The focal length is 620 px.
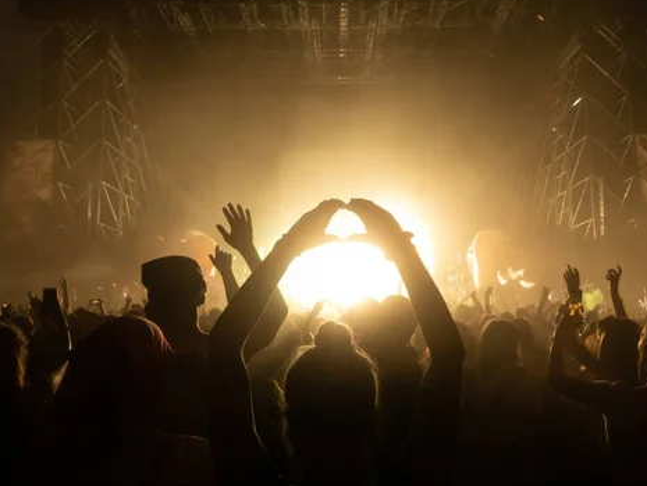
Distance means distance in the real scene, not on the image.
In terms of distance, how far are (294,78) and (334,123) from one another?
6.85 feet

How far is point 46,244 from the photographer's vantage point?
54.6ft

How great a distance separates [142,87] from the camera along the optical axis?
20.7m

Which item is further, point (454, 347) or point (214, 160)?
point (214, 160)

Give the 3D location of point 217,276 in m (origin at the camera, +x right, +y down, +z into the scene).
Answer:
(-3.20, 1.01, 18.98)

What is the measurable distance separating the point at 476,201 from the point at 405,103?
4265 mm

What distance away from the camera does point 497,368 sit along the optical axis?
10.3 ft

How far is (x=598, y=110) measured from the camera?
60.6 feet

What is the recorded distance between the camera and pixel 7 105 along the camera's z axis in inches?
768

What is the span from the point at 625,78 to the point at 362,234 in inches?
679

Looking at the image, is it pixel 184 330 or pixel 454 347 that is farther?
pixel 184 330

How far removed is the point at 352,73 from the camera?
2178 centimetres

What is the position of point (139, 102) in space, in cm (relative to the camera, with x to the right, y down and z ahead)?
(-581, -445, 1988)

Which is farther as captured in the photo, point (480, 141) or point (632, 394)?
point (480, 141)

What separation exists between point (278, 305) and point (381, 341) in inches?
20.1

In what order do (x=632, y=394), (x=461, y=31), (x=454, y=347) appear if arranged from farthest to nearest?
(x=461, y=31), (x=632, y=394), (x=454, y=347)

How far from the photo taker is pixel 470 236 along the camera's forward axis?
21.7m

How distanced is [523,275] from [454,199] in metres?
4.53

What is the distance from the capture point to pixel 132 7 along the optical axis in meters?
17.5

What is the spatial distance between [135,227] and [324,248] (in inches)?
236

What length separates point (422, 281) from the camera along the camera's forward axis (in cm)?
192

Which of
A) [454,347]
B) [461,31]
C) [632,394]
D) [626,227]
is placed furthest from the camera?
[461,31]

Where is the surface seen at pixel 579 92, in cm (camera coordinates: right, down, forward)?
(728, -427, 1753)
